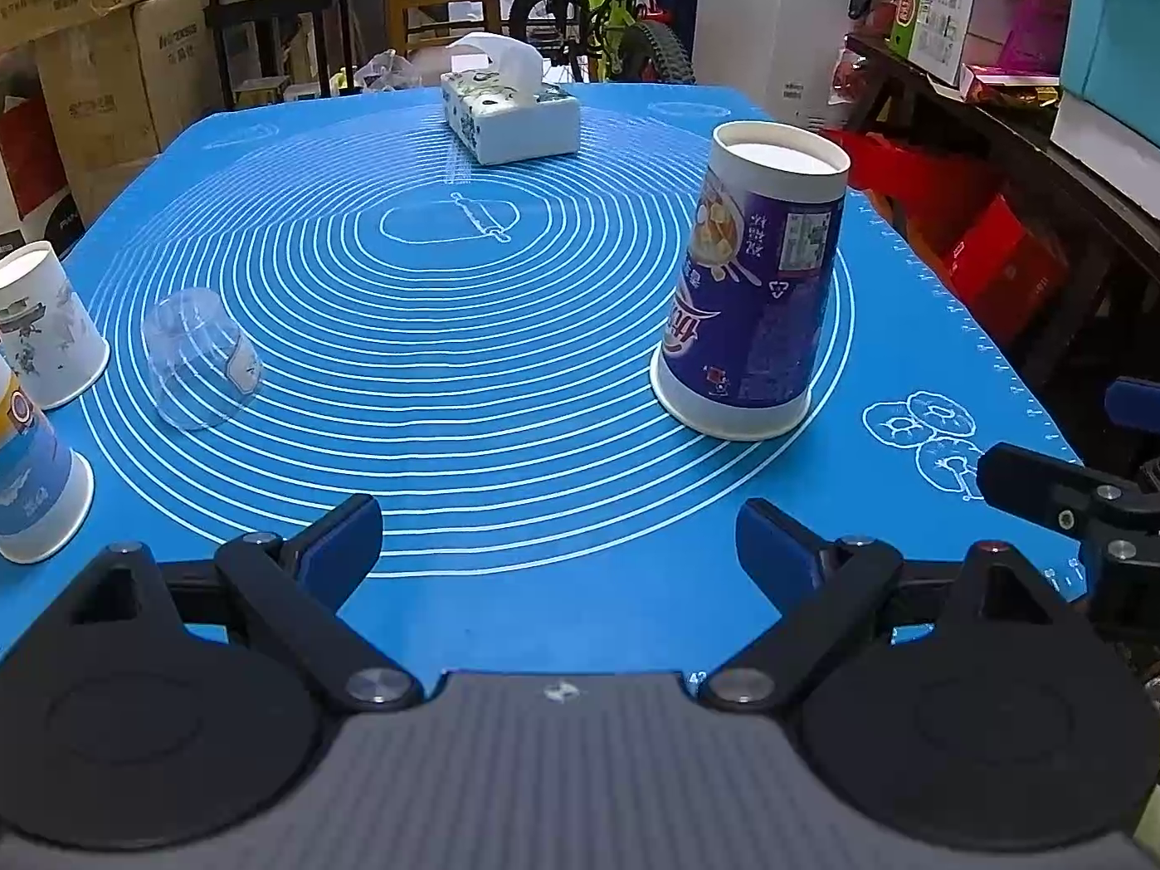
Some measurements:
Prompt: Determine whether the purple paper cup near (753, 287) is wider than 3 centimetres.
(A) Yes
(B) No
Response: A

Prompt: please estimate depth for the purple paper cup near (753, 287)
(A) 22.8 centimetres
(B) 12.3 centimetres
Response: A

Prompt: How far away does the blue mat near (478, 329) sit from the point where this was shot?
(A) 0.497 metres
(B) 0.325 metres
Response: B

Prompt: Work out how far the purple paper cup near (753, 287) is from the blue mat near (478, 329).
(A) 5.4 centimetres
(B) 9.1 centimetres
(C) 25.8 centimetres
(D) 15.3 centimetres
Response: D

